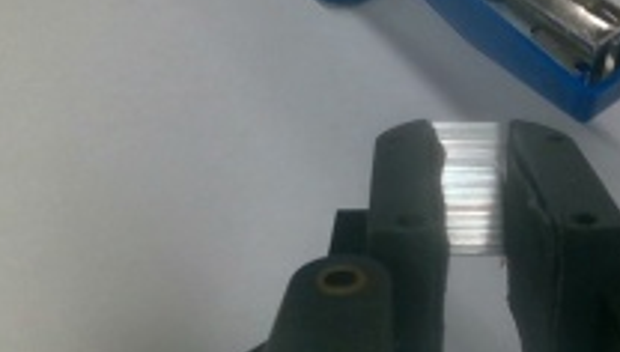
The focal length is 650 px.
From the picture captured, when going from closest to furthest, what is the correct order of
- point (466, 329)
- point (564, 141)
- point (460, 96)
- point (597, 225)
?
point (597, 225), point (564, 141), point (466, 329), point (460, 96)

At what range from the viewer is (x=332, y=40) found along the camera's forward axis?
0.187m

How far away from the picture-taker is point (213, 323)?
150 mm

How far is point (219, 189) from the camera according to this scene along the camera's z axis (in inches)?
6.59

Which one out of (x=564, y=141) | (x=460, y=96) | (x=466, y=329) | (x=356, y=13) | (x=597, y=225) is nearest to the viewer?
(x=597, y=225)

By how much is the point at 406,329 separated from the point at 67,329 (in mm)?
102

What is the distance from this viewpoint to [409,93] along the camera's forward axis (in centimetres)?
17.3

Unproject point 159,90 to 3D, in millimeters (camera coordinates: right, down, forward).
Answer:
(-41, -24, 187)

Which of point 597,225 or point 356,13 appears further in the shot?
point 356,13

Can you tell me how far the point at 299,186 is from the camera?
16.4 centimetres

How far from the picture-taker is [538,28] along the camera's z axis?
0.440ft

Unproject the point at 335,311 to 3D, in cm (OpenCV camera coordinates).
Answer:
(0.3, 1.4, 6.7)

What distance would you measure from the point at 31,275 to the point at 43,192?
2.3 cm

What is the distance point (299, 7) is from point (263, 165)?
0.181 ft

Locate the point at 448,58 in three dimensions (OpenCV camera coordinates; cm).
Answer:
(3.9, -3.3, 17.7)

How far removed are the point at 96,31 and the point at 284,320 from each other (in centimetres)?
15.9

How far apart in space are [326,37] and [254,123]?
34 mm

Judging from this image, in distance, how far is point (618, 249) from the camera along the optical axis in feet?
0.233

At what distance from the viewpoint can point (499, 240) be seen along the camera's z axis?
0.091m

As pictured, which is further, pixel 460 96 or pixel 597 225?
pixel 460 96

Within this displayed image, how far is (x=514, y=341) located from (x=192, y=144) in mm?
95

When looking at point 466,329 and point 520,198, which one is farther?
point 466,329

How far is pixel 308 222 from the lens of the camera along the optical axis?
0.521 ft
